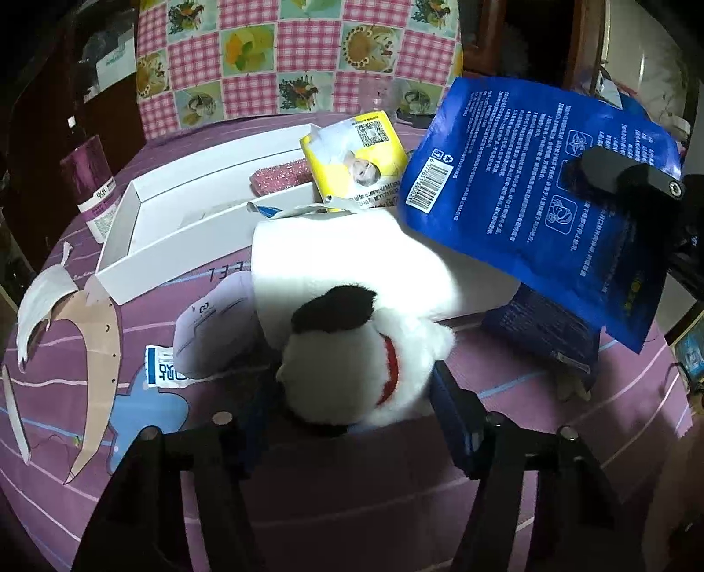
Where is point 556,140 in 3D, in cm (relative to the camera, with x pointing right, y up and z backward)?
(8.2, 6.3, -7.4)

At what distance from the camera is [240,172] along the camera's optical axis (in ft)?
0.981

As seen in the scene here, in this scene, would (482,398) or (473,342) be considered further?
(473,342)

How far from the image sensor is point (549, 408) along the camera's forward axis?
0.128 m

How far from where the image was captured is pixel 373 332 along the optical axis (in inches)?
4.21

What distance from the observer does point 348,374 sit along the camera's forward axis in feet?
0.328

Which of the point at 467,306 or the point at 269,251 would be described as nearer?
the point at 269,251

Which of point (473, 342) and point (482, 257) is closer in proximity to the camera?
point (482, 257)

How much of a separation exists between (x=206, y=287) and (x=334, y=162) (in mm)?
133

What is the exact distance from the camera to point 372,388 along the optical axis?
0.331 feet

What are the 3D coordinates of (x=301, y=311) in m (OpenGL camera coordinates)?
(-0.023, -0.007, -0.108)

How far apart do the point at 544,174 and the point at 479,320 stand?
0.361 feet

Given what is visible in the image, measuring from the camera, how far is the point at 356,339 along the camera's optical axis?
10.3 centimetres

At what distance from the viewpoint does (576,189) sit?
0.071m

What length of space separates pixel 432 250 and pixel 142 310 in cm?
21.2

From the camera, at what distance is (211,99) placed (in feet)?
1.385

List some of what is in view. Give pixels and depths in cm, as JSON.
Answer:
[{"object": "blue pouch", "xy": [541, 194], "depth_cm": 8.2}, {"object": "white paper roll", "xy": [352, 260], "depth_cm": 11.8}, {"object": "white tray", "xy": [145, 229], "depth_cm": 22.8}, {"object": "white plush dog", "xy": [365, 357], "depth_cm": 10.2}, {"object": "tabletop", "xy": [352, 506], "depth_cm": 9.9}]
